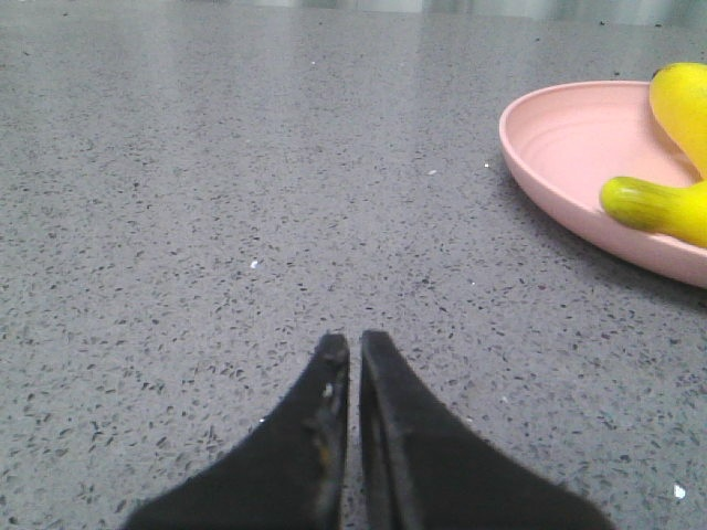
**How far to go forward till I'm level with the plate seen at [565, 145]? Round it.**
21 centimetres.

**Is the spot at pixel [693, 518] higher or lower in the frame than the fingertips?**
Lower.

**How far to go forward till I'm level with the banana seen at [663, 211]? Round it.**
9 centimetres.

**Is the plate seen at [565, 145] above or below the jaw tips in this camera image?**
Above.

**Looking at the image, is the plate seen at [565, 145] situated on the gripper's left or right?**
Right.

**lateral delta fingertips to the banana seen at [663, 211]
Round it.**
Right by 11 centimetres.

